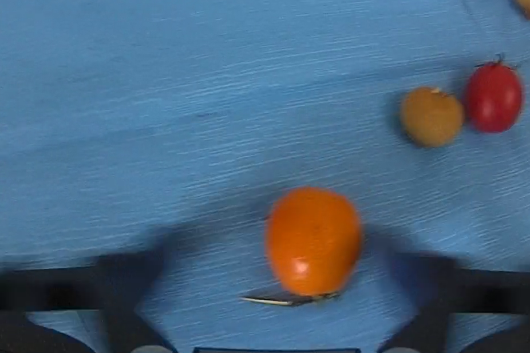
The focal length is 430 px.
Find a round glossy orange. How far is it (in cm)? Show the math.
Position in the image: (312, 226)
Opposite edges: (307, 296), (319, 188)
Size in the image = sqrt((319 - 307)^2 + (296 - 188)^2) = 109 px
True size ≈ 3.8 cm
Distance = focal length * true size / size in the image = 430 * 3.8 / 109 = 15.0 cm
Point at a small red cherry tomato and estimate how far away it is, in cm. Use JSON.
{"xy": [493, 102], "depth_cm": 17.9}
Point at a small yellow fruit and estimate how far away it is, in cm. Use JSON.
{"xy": [429, 112], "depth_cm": 17.6}
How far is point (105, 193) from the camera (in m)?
0.162
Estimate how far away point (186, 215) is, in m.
0.162
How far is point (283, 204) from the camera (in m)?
0.151
